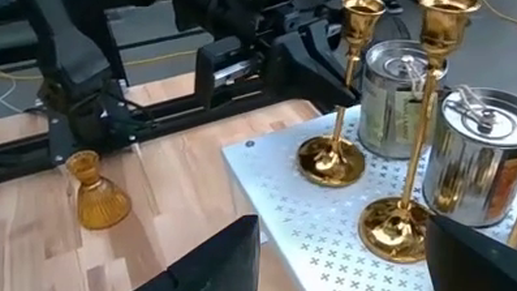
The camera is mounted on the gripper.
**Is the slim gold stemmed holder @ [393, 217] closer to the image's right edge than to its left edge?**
Yes.

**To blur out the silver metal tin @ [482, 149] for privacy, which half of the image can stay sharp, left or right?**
Left.

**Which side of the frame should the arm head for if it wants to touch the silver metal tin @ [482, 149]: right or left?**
Right.

